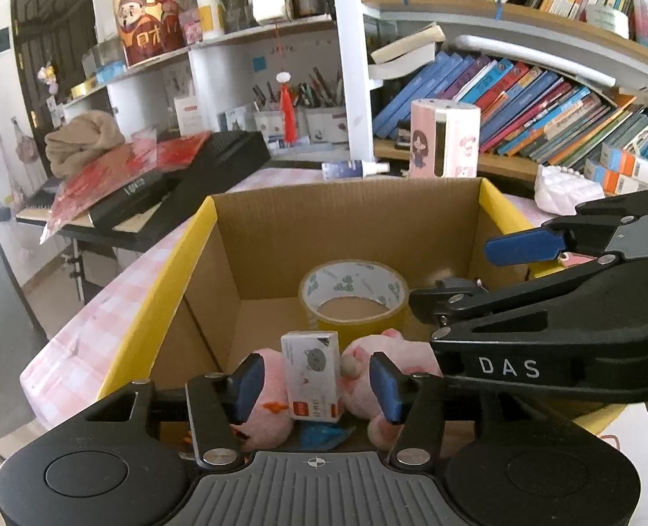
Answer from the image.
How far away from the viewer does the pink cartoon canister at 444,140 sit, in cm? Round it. Around 31 cm.
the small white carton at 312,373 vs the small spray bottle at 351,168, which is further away The small spray bottle sits farther back.
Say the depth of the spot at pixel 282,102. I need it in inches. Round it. Maybe 22 in.
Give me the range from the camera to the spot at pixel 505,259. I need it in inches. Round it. Depth: 7 in.
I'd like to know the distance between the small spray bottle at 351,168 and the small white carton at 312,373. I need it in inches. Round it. ~17 in
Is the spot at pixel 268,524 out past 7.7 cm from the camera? No.
